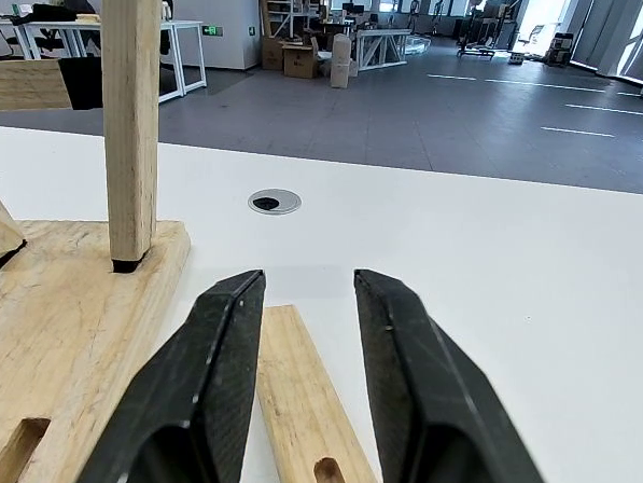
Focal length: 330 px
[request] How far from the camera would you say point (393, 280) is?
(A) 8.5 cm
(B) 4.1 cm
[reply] (A) 8.5 cm
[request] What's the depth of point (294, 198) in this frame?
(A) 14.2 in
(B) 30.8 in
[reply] (A) 14.2 in
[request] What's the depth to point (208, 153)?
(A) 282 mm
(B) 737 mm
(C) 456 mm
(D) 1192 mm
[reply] (C) 456 mm
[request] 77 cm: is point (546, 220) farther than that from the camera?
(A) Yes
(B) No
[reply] (B) No
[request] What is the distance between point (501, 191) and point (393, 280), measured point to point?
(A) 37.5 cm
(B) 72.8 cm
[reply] (A) 37.5 cm
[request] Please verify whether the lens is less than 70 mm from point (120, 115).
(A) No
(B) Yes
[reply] (A) No
